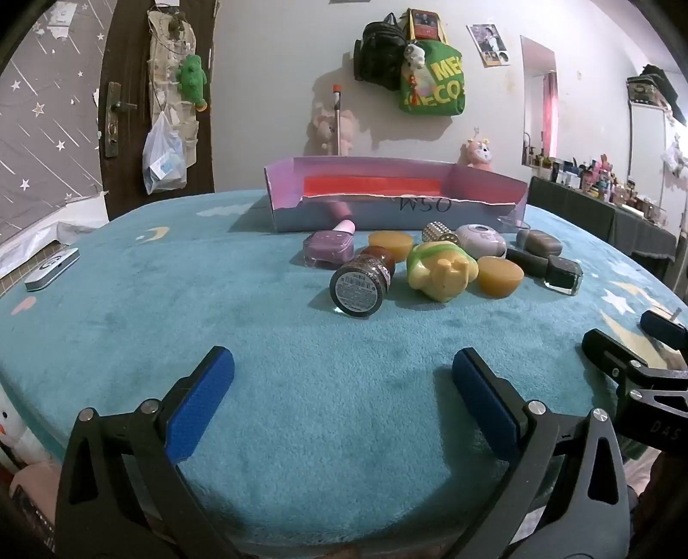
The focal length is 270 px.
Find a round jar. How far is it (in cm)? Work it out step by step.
Location: (359, 286)
Opposite edges: (339, 268), (387, 291)
Apparent size = sqrt((387 - 339)^2 + (291 - 268)^2) = 53 px
True size: about 2.9 cm
Depth = focal length * true size / apparent size = 270 * 2.9 / 53 = 14.8 cm
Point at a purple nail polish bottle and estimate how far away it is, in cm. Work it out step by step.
Location: (326, 249)
Opposite edges: (304, 258), (352, 238)
Apparent size = sqrt((352 - 304)^2 + (258 - 238)^2) = 52 px
True size: about 4.0 cm
Depth = focal length * true size / apparent size = 270 * 4.0 / 52 = 20.8 cm
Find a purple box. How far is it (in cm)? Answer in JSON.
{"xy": [371, 201], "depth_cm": 25.1}
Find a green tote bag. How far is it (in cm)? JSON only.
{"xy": [433, 88], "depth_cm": 92.2}
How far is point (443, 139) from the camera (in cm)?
118.0
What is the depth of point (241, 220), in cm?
32.3
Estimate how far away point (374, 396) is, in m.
0.099
